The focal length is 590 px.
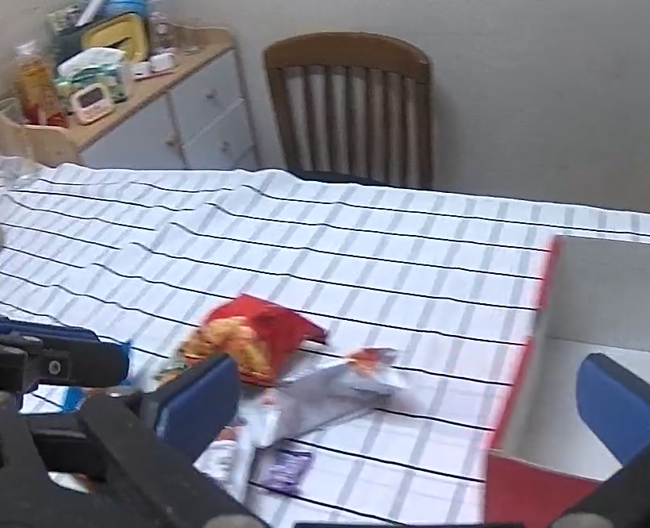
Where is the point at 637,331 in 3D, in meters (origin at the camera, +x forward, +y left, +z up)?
(0.433, -0.253, -0.059)

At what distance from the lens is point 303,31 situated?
1.329 metres

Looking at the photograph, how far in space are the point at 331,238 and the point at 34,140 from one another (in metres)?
0.629

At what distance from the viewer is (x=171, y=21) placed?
1.417 meters

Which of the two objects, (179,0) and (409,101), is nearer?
(409,101)

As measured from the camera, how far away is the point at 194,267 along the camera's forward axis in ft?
2.160

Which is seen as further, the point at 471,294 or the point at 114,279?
the point at 114,279

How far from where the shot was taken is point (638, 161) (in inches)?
47.80

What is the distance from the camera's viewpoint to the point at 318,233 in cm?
67.3

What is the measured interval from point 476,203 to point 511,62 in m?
0.682

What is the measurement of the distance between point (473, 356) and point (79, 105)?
2.914 feet

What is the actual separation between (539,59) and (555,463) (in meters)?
1.029

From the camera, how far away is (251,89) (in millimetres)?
1473

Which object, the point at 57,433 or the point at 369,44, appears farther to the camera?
the point at 369,44

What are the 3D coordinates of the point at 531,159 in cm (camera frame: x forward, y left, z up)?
(131.3, -48.2, 24.5)

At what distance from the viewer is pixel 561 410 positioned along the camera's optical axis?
0.415 meters

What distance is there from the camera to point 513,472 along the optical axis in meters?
0.281
